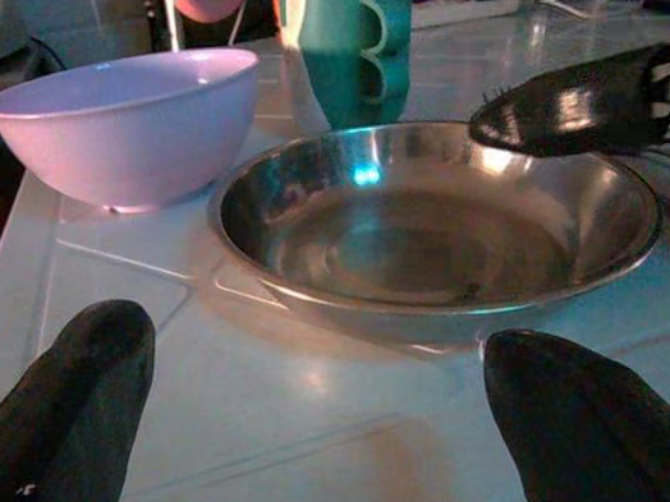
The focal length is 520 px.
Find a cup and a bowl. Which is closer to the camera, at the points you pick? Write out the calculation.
Cup: pixel (347, 79), depth: about 28.5 cm
Bowl: pixel (128, 134), depth: about 22.7 cm
Depths: 22.7 < 28.5
Closer: bowl
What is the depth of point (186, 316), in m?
0.192
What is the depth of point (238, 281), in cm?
20.7
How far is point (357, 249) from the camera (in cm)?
21.6
